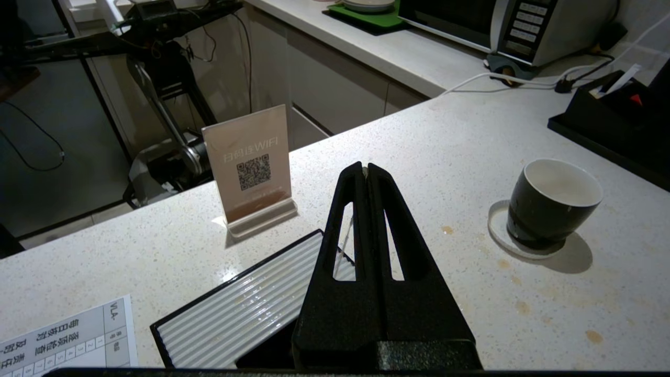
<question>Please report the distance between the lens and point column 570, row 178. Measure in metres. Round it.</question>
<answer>0.44 metres.</answer>
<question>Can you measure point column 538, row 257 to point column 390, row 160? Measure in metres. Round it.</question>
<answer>0.27 metres.</answer>
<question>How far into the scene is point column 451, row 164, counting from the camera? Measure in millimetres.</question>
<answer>589 millimetres.</answer>
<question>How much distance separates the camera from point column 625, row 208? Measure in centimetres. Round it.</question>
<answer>52 centimetres.</answer>
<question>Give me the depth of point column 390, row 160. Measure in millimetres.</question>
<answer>591 millimetres.</answer>
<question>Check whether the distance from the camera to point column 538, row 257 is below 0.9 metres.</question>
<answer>Yes.</answer>
